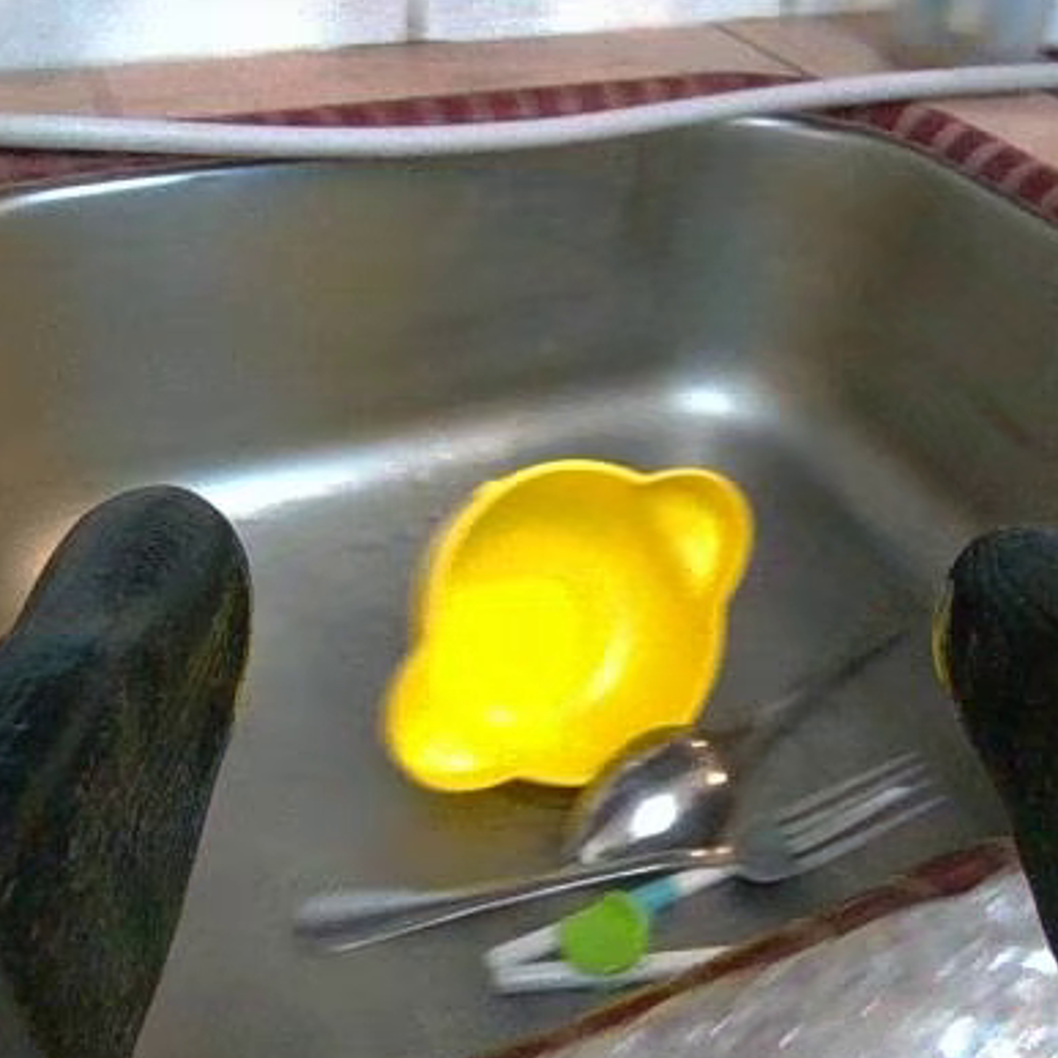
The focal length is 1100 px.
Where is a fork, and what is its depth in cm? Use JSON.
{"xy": [843, 816], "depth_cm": 36.5}
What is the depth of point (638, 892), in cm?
32.9
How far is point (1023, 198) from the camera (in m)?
0.397
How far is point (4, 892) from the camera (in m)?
0.059
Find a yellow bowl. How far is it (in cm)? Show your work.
Location: (556, 621)
Endpoints: (526, 783), (611, 464)
Apparent span = √((611 − 526)² + (783 − 464)²) = 330 px
Real span ≈ 10.7 cm
Depth = focal length × real span / apparent span = 1100 × 10.7 / 330 = 35.7 cm
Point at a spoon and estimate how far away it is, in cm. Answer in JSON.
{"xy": [638, 796], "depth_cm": 35.1}
